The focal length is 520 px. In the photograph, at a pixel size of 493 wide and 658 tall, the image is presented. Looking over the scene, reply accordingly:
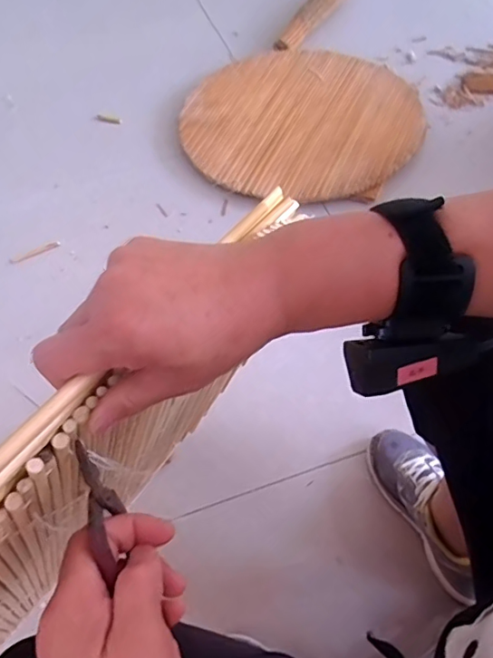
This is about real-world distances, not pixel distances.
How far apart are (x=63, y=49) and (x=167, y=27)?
0.344 metres

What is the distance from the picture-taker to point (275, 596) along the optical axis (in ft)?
2.377

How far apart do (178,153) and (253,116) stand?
0.207m

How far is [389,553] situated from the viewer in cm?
73.5

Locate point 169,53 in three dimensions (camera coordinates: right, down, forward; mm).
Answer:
(-222, -797, 1501)

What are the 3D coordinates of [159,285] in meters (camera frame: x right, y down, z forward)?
(-0.040, -0.020, 0.239)

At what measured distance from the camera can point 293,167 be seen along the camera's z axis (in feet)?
3.747

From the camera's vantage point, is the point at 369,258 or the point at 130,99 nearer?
the point at 369,258

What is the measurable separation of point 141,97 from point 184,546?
112.4 cm

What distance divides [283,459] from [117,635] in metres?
0.693

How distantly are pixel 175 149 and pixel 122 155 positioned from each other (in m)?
0.126

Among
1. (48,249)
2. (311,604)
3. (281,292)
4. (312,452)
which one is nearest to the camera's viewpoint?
(281,292)

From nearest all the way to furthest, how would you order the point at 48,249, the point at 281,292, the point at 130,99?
1. the point at 281,292
2. the point at 48,249
3. the point at 130,99

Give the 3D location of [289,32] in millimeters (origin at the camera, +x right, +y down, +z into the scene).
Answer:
(117, -805, 1404)

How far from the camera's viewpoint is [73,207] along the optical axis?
1137mm

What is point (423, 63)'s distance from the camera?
4.344ft

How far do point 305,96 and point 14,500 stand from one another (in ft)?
4.025

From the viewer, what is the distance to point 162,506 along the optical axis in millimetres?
802

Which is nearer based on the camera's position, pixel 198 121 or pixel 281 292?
pixel 281 292

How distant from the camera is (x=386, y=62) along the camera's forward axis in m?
1.369

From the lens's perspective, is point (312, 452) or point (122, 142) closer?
point (312, 452)

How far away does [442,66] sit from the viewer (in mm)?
1307

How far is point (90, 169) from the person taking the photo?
3.922 ft
